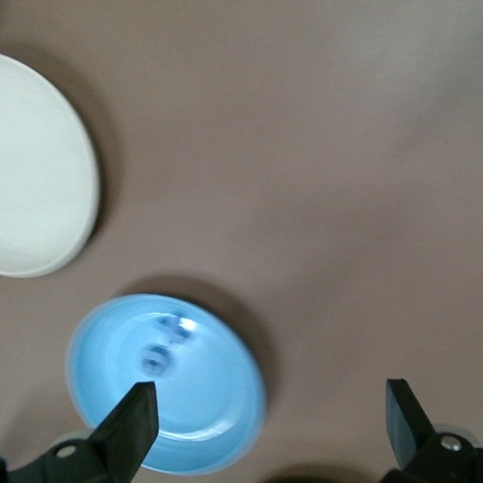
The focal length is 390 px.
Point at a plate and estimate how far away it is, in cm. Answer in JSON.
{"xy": [35, 163], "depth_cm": 35.4}
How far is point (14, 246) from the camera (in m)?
0.377
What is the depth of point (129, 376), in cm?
38.9
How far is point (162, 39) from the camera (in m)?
0.311
